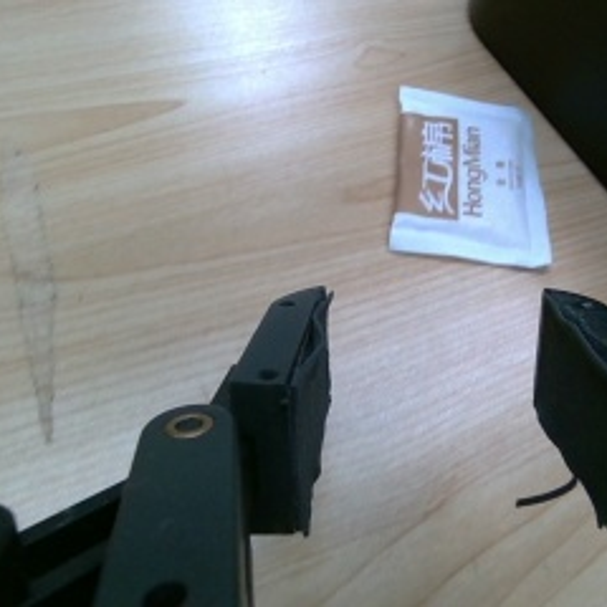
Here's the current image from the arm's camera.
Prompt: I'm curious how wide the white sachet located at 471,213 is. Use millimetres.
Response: 47 millimetres

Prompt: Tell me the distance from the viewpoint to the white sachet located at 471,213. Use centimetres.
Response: 17.1 centimetres

